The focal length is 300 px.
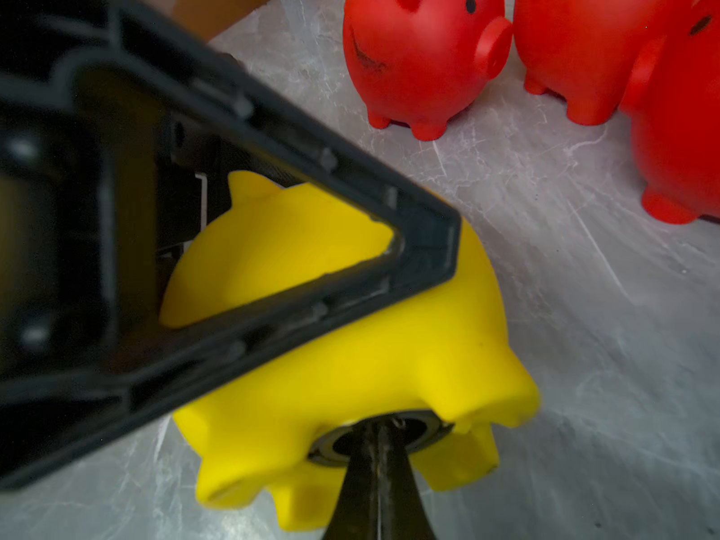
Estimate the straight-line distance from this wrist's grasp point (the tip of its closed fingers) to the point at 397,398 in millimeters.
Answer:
34

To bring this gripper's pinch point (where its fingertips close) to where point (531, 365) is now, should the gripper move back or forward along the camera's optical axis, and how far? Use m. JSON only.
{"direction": "forward", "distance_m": 0.042}

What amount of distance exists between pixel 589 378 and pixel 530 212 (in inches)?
3.66

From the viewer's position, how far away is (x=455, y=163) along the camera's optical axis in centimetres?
21.8

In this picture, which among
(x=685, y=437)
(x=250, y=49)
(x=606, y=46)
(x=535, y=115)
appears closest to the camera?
(x=685, y=437)

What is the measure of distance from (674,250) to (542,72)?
13.5 centimetres

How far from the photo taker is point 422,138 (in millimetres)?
236

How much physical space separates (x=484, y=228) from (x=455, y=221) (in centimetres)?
13.2

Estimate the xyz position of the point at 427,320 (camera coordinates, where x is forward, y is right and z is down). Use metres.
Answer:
(0.069, 0.015, 0.011)

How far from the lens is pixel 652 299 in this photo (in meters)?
0.136

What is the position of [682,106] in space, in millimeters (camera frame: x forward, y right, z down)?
(112, 129, -61)

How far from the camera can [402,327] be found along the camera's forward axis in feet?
0.223

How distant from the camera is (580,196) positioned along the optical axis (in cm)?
17.4

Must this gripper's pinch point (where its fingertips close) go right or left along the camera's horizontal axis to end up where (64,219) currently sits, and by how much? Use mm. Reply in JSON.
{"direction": "left", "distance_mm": 47}

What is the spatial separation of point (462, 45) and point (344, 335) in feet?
0.617

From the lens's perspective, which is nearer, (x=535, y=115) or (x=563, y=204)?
(x=563, y=204)

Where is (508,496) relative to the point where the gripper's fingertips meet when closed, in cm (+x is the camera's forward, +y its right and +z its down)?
(2.1, 5.2, 3.4)

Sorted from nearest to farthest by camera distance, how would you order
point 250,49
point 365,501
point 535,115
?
point 365,501, point 535,115, point 250,49

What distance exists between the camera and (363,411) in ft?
0.230

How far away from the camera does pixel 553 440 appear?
0.399 feet

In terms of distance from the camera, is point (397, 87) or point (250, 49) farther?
point (250, 49)

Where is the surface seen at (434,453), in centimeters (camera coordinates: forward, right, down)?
(10.6, 2.6, 6.0)

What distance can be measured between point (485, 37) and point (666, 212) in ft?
0.445

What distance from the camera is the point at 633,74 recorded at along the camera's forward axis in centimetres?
13.1

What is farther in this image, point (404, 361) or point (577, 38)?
point (577, 38)

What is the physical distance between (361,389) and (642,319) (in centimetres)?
14.7

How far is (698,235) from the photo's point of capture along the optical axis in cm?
14.4
